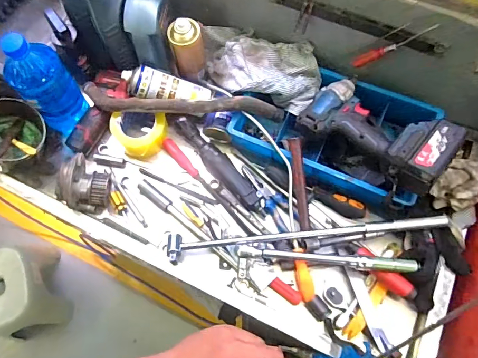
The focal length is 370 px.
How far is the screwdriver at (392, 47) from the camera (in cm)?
62.2
